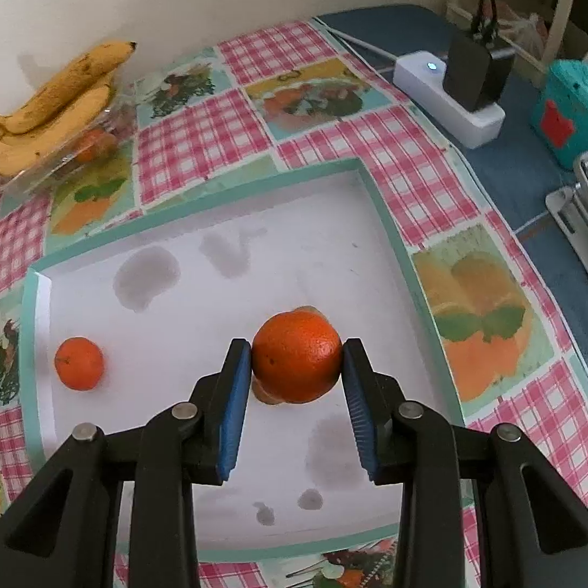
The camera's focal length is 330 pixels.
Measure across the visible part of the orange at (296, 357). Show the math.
Physical size: about 3.5 cm
Edge pixels: (296, 403), (297, 307)
Size in pixels = sqrt((297 - 296)^2 + (403 - 307)^2) = 96 px
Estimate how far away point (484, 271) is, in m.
0.207
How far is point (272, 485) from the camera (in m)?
0.169
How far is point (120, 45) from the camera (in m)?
0.254
